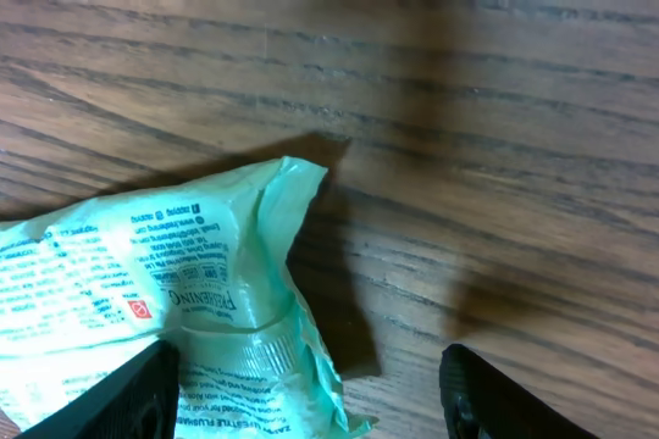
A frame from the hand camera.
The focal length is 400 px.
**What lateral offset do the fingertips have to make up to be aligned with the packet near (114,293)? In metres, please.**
About 0.050 m to the left, I think.

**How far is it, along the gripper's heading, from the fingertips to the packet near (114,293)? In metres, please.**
Looks like 0.008 m.

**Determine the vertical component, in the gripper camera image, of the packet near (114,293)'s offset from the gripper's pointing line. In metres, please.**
Approximately 0.014 m up.

